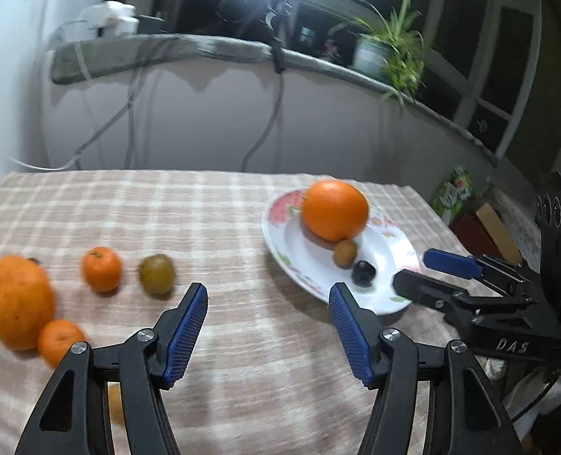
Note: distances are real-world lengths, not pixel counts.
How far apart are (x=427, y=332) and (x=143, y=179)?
15.24 inches

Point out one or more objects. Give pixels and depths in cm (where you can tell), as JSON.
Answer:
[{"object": "flowered white plate", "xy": [305, 273]}, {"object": "greenish fruit", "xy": [156, 273], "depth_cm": 16.2}, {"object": "small brown fruit", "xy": [345, 252], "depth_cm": 23.9}, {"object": "dark plum", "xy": [364, 272], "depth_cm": 22.5}, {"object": "mandarin", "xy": [101, 269], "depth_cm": 14.5}]

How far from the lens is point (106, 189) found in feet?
0.80

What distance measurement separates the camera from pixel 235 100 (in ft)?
1.36

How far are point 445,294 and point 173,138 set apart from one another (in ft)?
1.61

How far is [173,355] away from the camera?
6.8 centimetres

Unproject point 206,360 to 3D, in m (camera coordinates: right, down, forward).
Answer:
(-0.050, 0.093, 0.146)

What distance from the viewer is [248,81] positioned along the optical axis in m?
0.40

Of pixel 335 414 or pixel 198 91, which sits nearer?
pixel 335 414

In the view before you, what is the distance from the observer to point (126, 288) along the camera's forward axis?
0.550 feet

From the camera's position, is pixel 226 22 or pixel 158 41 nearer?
pixel 158 41

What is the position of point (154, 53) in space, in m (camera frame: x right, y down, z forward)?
(-0.214, -0.302, 0.296)

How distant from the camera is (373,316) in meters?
0.09

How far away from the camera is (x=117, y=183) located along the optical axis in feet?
0.85

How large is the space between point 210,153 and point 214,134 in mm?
44

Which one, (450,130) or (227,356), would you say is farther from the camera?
(450,130)

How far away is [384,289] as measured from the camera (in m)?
0.22

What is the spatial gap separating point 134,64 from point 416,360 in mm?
502
